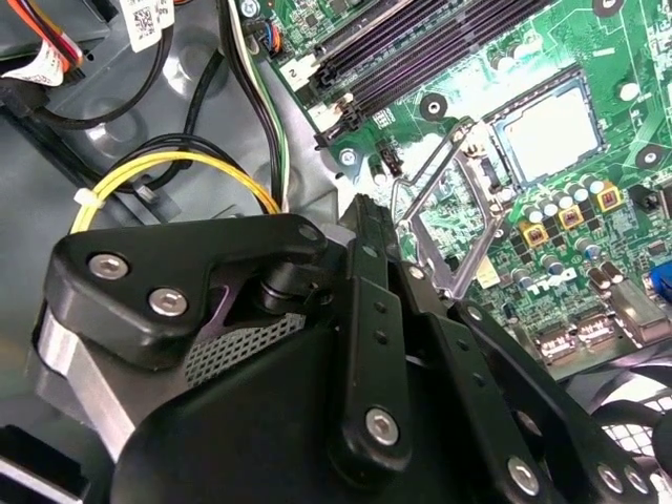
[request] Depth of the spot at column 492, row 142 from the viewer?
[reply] ~18.8 cm.
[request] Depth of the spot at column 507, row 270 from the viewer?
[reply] ~22.8 cm.
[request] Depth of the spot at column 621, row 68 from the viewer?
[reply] ~17.3 cm.
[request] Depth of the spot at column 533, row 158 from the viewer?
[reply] ~18.7 cm.
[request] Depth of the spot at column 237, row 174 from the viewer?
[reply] ~16.0 cm.
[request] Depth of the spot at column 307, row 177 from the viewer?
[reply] ~21.0 cm.
